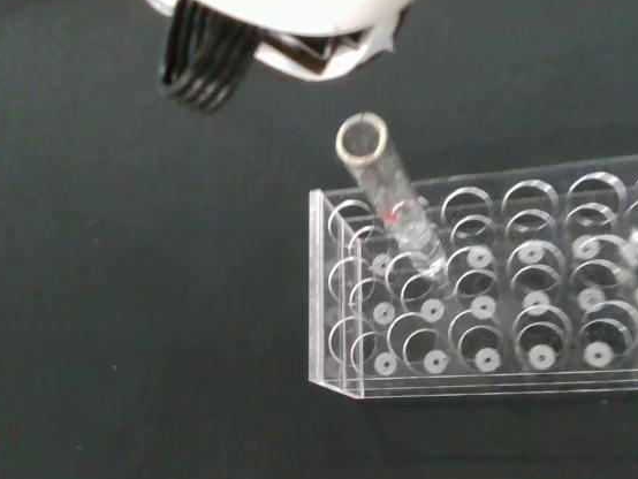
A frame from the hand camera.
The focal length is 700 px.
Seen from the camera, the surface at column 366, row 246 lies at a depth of 35.8 cm.
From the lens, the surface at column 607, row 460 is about 30.6 cm away.
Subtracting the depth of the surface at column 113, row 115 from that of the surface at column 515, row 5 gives -5.7 cm.
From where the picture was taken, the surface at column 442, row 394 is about 33.2 cm away.
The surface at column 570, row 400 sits 31.7 cm from the camera.
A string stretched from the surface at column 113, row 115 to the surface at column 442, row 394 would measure 25.7 cm.
